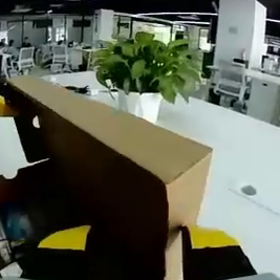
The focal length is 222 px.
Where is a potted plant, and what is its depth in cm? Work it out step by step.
Pixel: (147, 66)
Edge pixels: (129, 40), (172, 103)
Apparent size = √((172 − 129)² + (103 − 40)²) = 76 px
Physical size ≈ 24.8 cm
Distance from the camera = focal length × physical size ÷ apparent size = 222 × 24.8 ÷ 76 = 72.4 cm
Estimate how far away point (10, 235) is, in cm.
27.2
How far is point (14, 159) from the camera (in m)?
0.524
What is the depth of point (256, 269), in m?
0.265
